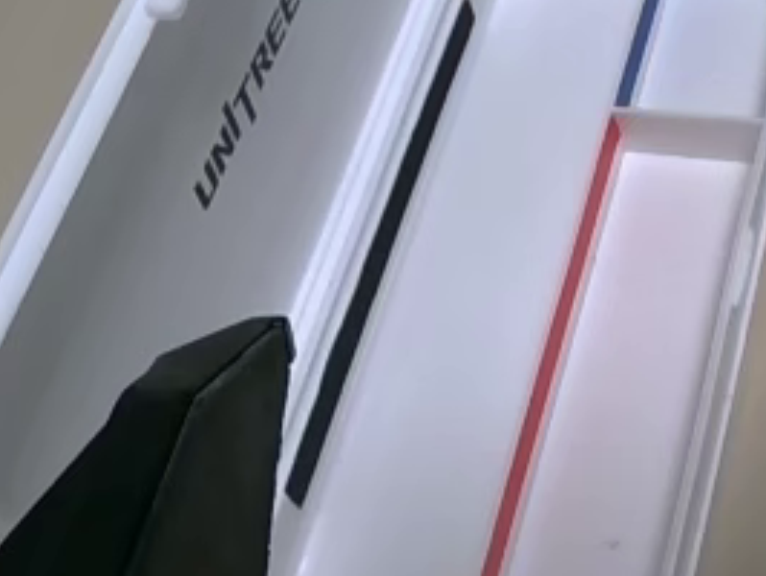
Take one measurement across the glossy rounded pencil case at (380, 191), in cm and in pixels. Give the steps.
Actual size ≈ 14.0 cm
Endpoints: (99, 51), (738, 370)
Size in the image = √((738 − 99)² + (370 − 51)²) = 714 px
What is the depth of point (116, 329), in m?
0.196
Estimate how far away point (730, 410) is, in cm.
24.0
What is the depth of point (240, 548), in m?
0.106
